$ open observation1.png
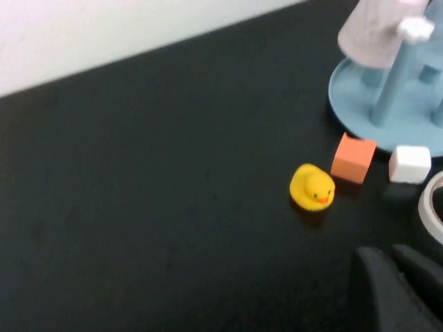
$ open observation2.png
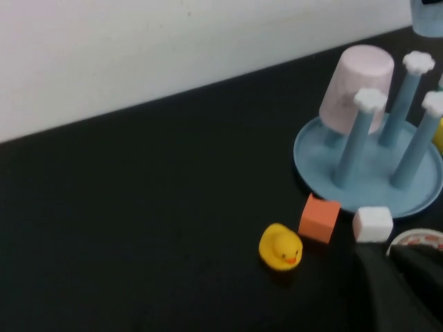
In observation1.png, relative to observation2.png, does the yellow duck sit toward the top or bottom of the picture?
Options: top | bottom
top
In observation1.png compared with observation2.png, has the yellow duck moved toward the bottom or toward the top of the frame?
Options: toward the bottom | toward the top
toward the top
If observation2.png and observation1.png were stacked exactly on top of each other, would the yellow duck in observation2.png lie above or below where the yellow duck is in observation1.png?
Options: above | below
below
